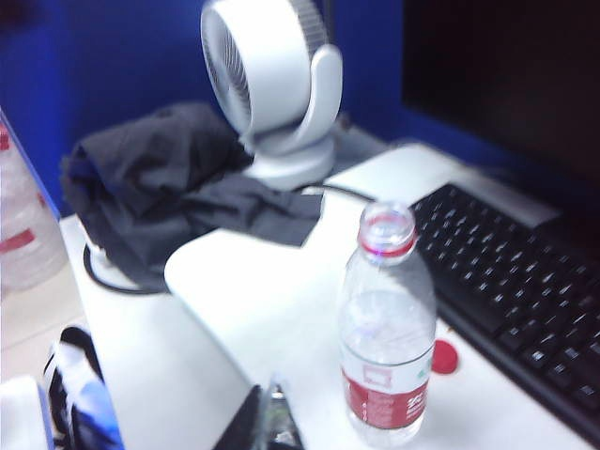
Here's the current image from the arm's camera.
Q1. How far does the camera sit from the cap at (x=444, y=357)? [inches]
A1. 15.8 in

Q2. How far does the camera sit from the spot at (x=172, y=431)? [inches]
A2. 17.1 in

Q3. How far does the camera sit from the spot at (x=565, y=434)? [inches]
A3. 13.6 in

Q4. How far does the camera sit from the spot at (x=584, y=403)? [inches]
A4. 13.5 in

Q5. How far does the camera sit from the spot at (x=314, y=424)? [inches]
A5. 14.8 in

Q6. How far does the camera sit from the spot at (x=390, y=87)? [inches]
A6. 29.5 in

